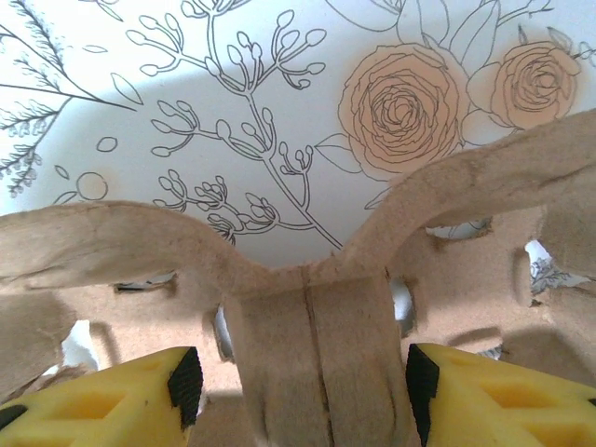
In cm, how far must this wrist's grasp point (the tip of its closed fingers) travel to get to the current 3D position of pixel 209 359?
4.5

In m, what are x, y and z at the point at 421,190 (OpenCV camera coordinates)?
(0.022, -0.006, 0.067)

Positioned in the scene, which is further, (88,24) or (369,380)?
(88,24)

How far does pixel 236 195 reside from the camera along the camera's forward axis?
0.113m

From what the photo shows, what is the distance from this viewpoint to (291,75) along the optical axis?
0.106m

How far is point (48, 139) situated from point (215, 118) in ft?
0.163

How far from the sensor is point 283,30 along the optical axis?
0.339 ft

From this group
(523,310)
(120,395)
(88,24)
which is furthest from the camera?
(523,310)

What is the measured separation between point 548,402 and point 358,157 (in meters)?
0.076

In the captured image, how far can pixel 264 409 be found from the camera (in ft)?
0.223

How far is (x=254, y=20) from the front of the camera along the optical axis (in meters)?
0.102

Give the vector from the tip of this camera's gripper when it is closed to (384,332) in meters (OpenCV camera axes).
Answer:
(0.015, -0.014, -0.022)

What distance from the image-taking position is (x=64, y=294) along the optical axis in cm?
10.5

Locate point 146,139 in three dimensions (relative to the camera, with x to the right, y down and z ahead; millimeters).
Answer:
(-46, -25, 108)

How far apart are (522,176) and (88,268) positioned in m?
0.087

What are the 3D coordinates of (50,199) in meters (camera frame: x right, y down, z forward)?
(-0.076, -0.007, 0.110)

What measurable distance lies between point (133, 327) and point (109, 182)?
0.155ft

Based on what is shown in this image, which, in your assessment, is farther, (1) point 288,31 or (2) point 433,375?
(1) point 288,31

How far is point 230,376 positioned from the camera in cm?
12.5

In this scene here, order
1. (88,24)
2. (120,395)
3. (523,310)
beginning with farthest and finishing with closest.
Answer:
(523,310)
(88,24)
(120,395)

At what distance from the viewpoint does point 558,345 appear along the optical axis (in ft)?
0.405

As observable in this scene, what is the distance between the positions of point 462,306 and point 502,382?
0.178 feet

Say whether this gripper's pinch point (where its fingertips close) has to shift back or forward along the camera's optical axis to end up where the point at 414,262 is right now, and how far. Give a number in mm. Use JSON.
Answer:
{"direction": "forward", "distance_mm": 22}

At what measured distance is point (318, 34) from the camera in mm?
104

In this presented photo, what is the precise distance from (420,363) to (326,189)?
56mm

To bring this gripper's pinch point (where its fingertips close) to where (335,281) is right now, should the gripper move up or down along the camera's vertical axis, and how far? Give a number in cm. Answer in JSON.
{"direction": "up", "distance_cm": 2.4}

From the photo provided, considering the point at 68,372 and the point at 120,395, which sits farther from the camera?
the point at 68,372
